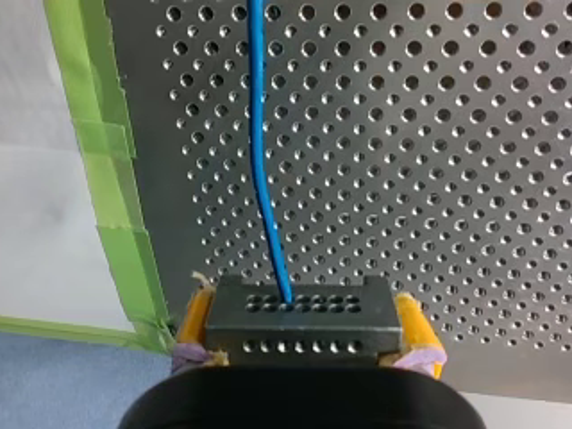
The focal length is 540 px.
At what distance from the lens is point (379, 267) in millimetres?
401

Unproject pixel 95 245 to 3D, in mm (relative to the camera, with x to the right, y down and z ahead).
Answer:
(-158, 26, 451)

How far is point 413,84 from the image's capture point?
1.052ft

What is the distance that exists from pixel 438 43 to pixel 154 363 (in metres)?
0.491

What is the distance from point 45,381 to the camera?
2.105 ft

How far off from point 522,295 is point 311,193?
0.171m

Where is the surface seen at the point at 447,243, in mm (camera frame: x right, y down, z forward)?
(114, 21, 376)

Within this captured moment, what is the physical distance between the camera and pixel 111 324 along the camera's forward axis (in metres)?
0.513

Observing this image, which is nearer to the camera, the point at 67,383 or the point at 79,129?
the point at 79,129

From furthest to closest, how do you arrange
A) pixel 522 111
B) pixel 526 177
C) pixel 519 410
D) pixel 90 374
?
pixel 90 374 > pixel 519 410 > pixel 526 177 > pixel 522 111

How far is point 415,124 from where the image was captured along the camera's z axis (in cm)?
33.1

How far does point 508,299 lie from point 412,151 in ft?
0.467

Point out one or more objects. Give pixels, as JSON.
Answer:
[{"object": "dark connector block", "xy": [301, 317]}]

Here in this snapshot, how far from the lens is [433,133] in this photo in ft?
1.091

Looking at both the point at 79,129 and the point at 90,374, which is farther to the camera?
the point at 90,374

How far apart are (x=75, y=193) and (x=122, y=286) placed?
3.77 inches

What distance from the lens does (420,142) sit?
337mm

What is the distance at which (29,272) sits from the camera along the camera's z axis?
49.2 centimetres
